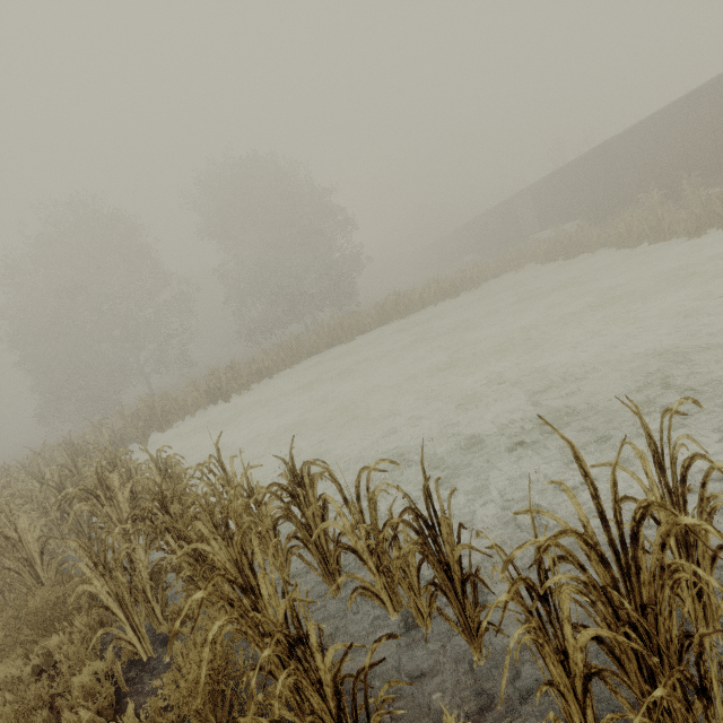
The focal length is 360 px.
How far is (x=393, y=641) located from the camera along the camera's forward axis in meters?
3.28

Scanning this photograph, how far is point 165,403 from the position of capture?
17812 mm

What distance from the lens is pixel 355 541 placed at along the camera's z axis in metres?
3.32

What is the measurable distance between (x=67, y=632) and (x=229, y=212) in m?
33.4

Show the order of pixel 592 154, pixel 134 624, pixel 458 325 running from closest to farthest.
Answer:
pixel 134 624
pixel 458 325
pixel 592 154

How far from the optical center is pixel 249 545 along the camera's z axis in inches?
182

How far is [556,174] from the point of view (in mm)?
25172

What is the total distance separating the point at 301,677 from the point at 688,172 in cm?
2380

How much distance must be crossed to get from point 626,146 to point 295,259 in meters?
25.0

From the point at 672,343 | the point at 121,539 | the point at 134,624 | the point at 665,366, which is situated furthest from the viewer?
the point at 672,343

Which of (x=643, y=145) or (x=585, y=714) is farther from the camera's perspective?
(x=643, y=145)

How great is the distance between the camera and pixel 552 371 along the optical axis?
26.6 ft

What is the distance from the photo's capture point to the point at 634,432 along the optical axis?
496 cm

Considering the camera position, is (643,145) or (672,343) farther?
(643,145)

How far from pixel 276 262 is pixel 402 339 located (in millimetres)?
20724

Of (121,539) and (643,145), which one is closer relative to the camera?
(121,539)

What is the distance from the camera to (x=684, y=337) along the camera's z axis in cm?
726

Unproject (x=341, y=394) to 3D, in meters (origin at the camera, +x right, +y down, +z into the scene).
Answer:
(-0.73, 1.23, 13.34)

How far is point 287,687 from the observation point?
2545mm

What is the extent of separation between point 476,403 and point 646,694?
6.13 m

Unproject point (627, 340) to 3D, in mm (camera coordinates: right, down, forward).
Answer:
(6031, -474, 8195)
